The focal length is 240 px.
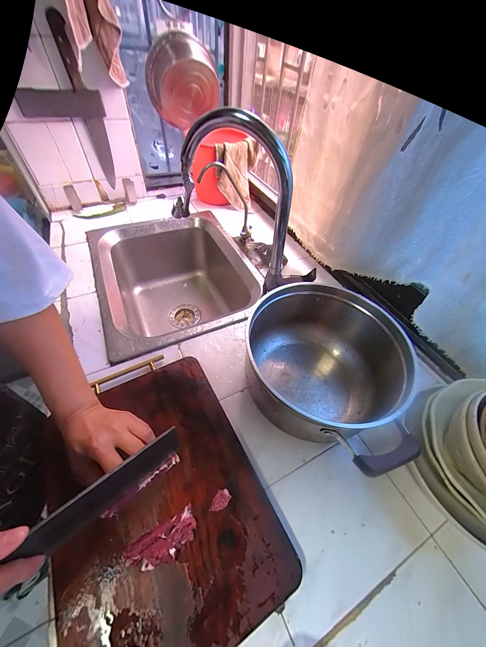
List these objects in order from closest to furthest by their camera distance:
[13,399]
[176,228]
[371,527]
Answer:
[371,527]
[13,399]
[176,228]

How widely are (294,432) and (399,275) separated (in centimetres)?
39.5

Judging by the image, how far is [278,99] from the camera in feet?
2.802

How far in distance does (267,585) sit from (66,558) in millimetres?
232

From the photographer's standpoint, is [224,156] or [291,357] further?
[224,156]

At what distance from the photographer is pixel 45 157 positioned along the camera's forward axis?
0.684 m

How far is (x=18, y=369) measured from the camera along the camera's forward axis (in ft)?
2.335

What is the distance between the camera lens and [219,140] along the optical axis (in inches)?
27.51

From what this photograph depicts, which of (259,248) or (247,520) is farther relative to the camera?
(259,248)

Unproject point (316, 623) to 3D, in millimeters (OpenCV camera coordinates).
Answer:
(85, 347, 276)

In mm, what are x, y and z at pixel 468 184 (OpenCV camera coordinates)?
(349, -215, 369)

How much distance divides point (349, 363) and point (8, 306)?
0.543 metres

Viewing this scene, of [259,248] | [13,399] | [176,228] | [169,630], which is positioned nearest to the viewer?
[169,630]

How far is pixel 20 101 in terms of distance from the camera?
58.6 centimetres

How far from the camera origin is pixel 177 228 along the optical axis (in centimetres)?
78.9

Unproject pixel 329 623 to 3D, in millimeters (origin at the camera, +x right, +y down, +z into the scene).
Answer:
(100, 348, 276)

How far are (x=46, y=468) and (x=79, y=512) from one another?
0.391m

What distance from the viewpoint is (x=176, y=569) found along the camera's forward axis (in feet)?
0.920

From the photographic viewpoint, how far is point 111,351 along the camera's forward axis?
0.471 meters

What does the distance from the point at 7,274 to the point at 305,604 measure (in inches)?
20.76

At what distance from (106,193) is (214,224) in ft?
1.259

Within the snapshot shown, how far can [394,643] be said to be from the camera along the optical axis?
27.0 cm

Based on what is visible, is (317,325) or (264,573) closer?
(264,573)
